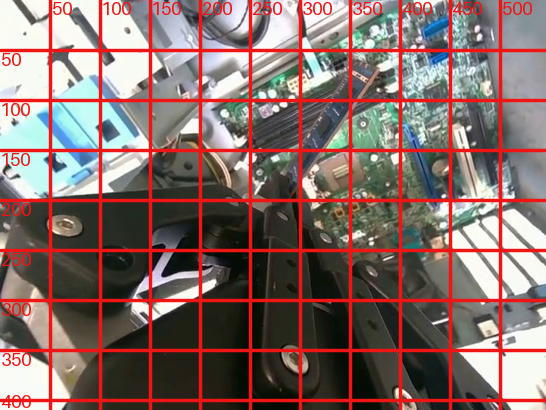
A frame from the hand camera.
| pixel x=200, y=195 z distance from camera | 4.1 inches. |
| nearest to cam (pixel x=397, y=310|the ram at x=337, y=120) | Pixel x=397, y=310. |
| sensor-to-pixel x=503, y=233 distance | 13.9 inches. |
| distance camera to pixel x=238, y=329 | 2.8 inches. |
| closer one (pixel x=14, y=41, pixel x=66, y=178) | Pixel x=14, y=41. |
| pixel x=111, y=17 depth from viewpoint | 6.7 inches. |
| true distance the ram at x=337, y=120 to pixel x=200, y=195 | 2.8 inches. |
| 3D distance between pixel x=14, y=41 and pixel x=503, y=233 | 17.2 inches. |
